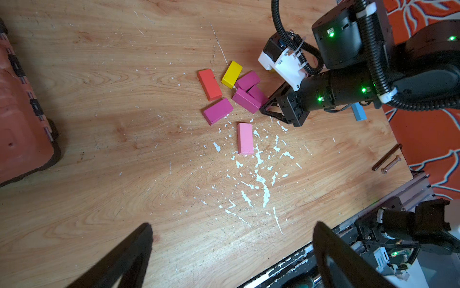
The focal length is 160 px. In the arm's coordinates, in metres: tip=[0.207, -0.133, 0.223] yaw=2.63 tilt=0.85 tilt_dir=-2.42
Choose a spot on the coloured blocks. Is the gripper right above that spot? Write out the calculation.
Coloured blocks: pixel (246, 101)
Where the gripper would land: (190, 207)
Error right in the image ≈ 0.099 m
Error up in the image ≈ 0.198 m
Image right, in the arm's axes = (cos(yaw), sin(yaw)) = (cos(2.63), sin(2.63)) = (-0.872, 0.490)
Image up, in the arm's axes = (-sin(yaw), cos(yaw)) = (-0.490, -0.872)
Move = error right × image right + error up × image up = 0.099 × (-0.872, 0.490) + 0.198 × (-0.490, -0.872) = (-0.183, -0.124) m
Target = tip + move = (0.207, -0.133) + (-0.183, -0.124) = (0.024, -0.257) m
Distance to move = √((-0.183)² + (-0.124)²) = 0.221 m
Lined up (within 0.02 m)? 0.221 ≥ 0.02, so no
